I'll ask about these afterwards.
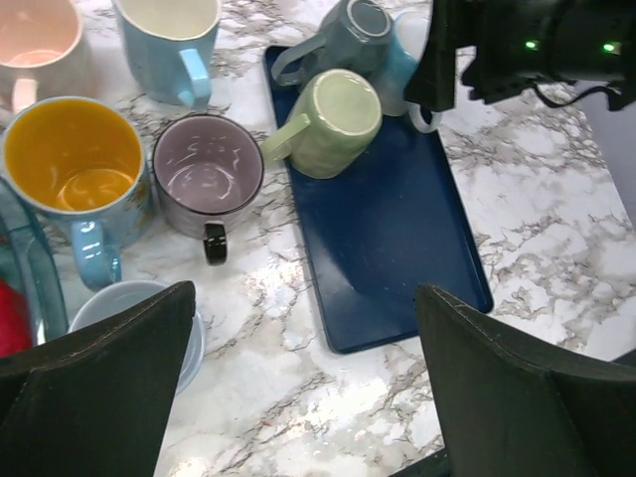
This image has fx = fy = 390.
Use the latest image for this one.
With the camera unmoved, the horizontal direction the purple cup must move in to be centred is right.
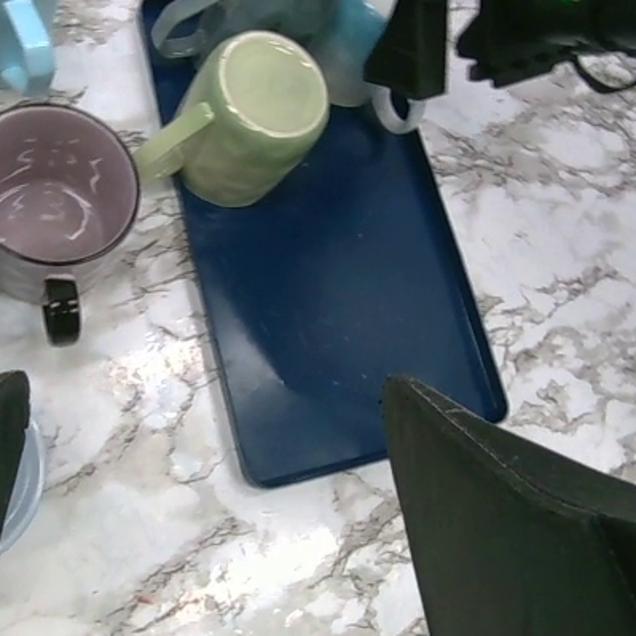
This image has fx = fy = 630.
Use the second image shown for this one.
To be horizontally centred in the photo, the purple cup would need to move right.
